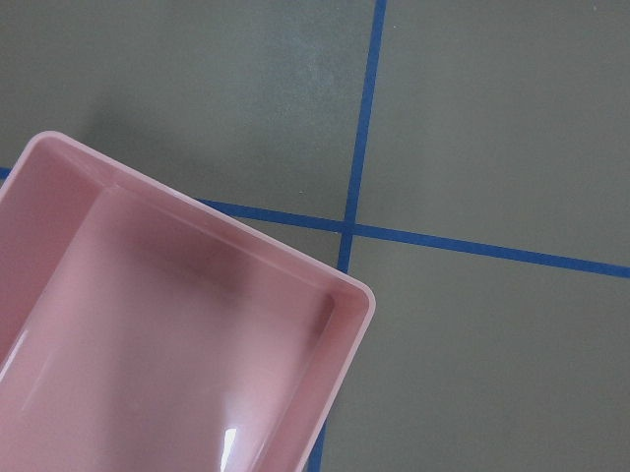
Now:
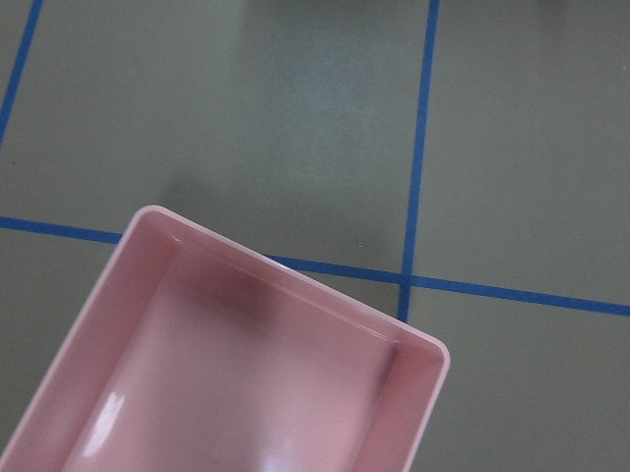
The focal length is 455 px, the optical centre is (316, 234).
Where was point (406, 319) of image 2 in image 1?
[346, 268]
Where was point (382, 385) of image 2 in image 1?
[318, 338]
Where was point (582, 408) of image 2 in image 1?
[527, 365]
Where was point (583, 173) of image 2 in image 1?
[543, 120]
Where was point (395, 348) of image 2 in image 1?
[330, 297]
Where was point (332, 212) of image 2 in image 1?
[271, 155]
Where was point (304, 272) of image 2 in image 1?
[237, 218]
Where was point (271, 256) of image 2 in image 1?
[203, 200]
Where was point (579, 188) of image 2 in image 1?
[537, 136]
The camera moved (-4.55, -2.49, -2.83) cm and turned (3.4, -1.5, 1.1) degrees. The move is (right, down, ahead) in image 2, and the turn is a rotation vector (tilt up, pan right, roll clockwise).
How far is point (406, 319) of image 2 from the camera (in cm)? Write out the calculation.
Match in image 1: (346, 268)
Lens distortion: small
Without the rotation = (346, 268) rotated by (-3.4, 1.5, -1.1) degrees = (359, 295)
Parallax in x = 359 - 406 = -47 px
Pixels from centre = 359 - 316 = 43 px
Depth = (focal length · move right - pixels from centre · move ahead) / parallax = (455 · (-4.55) - 43 · (-2.83)) / (-47) = (-2070.25 - (-121.69)) / (-47) = -1948.56 / (-47) = 41.5 cm
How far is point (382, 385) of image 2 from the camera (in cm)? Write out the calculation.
Match in image 1: (318, 338)
Lens distortion: small
Without the rotation = (318, 338) rotated by (-3.4, 1.5, -1.1) degrees = (332, 367)
Parallax in x = 332 - 382 = -50 px
Pixels from centre = 332 - 316 = 16 px
Depth = (focal length · move right - pixels from centre · move ahead) / parallax = (455 · (-4.55) - 16 · (-2.83)) / (-50) = (-2070.25 - (-45.28)) / (-50) = -2024.97 / (-50) = 40.5 cm
